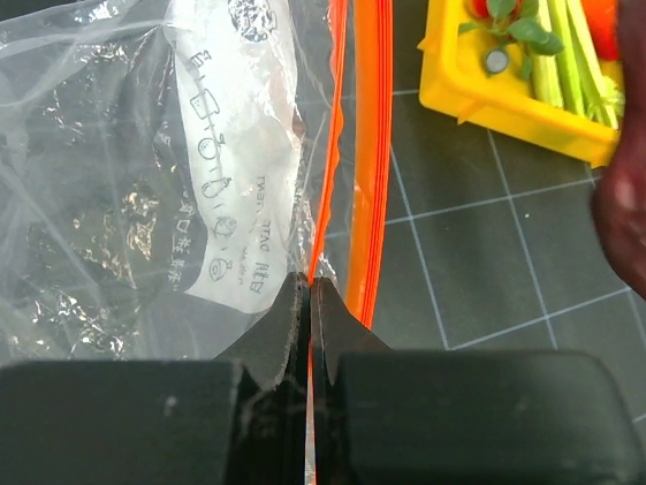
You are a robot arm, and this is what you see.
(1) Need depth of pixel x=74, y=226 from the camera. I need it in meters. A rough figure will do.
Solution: It's 0.28 metres away.
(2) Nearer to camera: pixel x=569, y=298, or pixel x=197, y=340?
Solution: Pixel x=197, y=340.
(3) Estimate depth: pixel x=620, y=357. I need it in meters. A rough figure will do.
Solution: Looks like 0.41 metres.
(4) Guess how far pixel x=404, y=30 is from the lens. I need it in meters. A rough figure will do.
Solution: Depth: 0.40 metres.
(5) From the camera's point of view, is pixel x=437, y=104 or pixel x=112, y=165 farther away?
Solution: Pixel x=437, y=104 is farther.
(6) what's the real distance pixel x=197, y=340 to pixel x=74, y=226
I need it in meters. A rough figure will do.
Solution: About 0.11 metres.
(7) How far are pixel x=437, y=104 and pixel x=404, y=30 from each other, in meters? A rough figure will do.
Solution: approx 0.08 metres
